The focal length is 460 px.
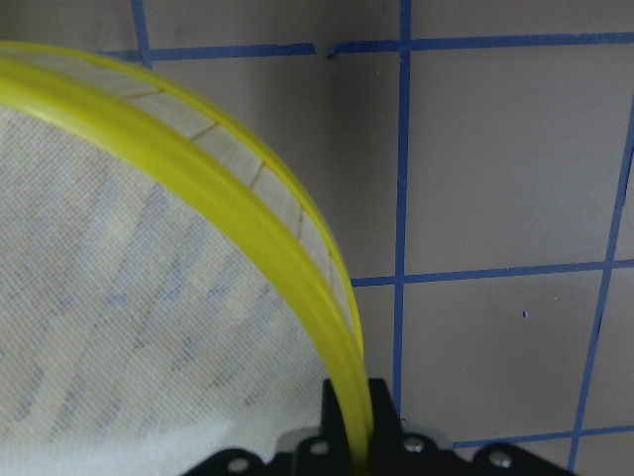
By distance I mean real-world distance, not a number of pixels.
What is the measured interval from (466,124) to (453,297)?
0.627 ft

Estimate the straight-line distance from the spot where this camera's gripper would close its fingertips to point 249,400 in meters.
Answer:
0.037

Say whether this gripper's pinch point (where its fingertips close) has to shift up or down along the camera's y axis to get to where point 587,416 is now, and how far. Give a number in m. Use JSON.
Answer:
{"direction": "down", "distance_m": 0.174}

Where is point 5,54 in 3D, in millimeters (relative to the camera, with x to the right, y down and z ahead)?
(-65, -37, 93)

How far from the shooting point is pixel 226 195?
3.71 inches

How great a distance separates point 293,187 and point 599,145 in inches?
17.46

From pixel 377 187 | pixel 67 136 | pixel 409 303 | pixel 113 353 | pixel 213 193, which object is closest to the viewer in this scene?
pixel 213 193

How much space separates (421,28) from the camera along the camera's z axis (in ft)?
1.372

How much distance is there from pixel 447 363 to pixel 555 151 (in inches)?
10.49

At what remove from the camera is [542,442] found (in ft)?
1.965

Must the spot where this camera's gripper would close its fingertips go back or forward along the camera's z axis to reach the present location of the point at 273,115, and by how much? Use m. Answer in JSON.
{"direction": "forward", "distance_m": 0.275}

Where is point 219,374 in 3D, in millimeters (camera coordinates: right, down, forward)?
(-36, 49, 160)

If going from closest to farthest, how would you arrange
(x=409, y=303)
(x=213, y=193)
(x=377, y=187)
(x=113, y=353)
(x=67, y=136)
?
(x=213, y=193) < (x=67, y=136) < (x=113, y=353) < (x=377, y=187) < (x=409, y=303)

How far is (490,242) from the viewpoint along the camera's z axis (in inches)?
19.53

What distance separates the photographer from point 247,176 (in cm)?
10.9

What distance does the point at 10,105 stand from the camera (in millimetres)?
85

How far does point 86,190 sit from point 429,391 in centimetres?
51.0

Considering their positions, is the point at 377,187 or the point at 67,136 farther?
the point at 377,187

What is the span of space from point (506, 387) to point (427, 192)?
276 mm

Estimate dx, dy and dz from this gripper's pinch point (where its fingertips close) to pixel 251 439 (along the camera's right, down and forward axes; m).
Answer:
(-0.037, 0.015, 0.008)

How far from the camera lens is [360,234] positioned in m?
0.482

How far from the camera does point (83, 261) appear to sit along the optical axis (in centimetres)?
14.5

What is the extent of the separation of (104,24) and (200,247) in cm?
35.3

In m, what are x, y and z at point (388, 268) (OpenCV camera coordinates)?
(0.071, 0.036, 0.497)

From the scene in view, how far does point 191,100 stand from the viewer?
0.420ft

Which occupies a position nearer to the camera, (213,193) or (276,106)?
(213,193)
